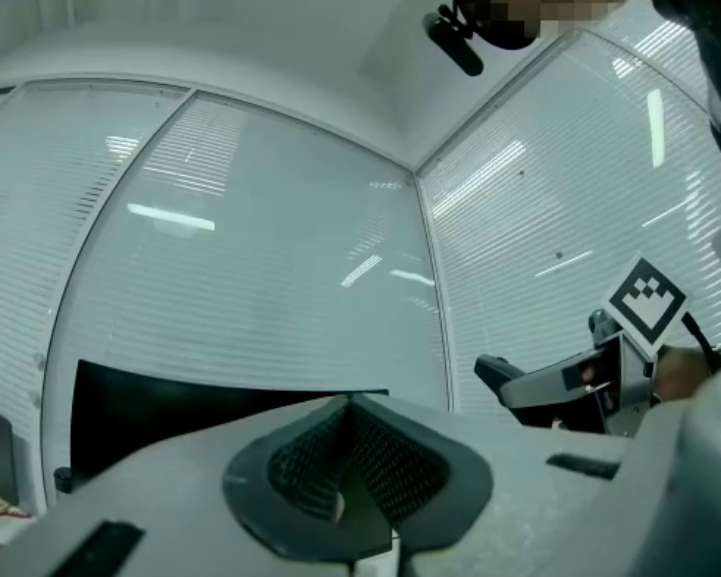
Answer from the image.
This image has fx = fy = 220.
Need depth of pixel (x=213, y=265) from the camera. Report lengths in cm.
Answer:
53 centimetres.
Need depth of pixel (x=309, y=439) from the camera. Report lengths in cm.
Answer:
7 centimetres.
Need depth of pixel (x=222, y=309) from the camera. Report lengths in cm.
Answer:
50 centimetres.
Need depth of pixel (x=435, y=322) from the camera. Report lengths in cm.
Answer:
89 centimetres.
